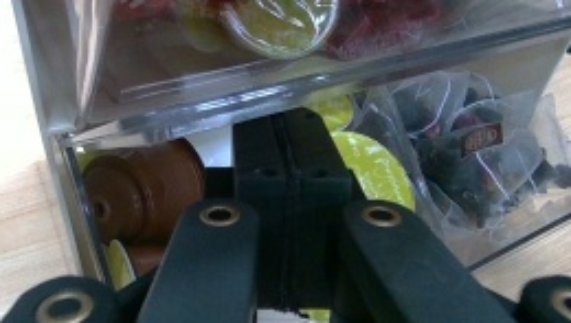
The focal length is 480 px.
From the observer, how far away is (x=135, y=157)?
0.173 m

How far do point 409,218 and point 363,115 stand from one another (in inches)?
6.09

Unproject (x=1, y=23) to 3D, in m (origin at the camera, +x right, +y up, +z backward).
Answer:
(-0.204, 0.099, -0.322)

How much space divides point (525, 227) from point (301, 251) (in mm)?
173

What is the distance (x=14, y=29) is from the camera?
32.1 centimetres

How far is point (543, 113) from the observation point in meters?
0.271

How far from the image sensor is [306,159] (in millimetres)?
96

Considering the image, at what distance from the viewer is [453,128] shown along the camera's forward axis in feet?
0.858

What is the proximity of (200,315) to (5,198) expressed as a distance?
0.235 metres

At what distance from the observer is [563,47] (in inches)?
10.34

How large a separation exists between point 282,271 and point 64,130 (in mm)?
78

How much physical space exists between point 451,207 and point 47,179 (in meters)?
0.214

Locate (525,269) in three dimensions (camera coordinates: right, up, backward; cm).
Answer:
(14.5, -6.5, -30.5)

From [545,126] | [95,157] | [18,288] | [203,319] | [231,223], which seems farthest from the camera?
[545,126]

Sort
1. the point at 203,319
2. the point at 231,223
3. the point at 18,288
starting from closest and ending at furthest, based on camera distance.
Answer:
the point at 203,319 < the point at 231,223 < the point at 18,288

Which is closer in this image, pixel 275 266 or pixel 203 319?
pixel 203 319

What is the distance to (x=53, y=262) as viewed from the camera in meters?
0.231

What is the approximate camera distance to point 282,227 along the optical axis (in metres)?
0.090

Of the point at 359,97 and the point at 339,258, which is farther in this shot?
the point at 359,97

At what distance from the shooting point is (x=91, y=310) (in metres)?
0.059

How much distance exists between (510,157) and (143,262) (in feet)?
0.572

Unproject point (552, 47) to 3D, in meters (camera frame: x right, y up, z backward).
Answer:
(0.140, 0.061, -0.263)

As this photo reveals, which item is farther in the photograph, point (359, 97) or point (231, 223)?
point (359, 97)
